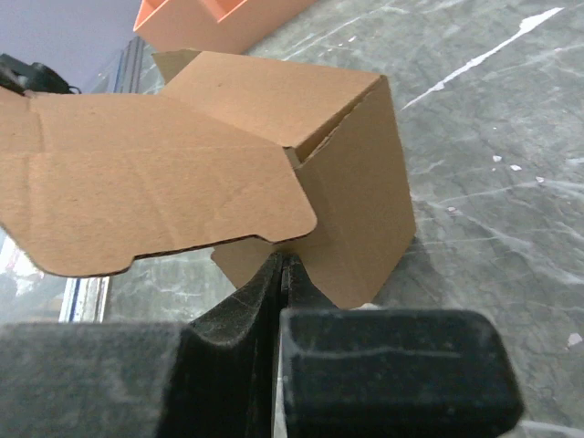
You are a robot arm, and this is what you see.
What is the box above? The box is above a grey marbled surface.
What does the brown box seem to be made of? Cardboard
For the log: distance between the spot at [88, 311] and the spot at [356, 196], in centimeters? 36.1 cm
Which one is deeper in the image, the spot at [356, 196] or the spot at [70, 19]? The spot at [70, 19]
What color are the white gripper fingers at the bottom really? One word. Black
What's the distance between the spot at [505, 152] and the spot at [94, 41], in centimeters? 77.2 cm
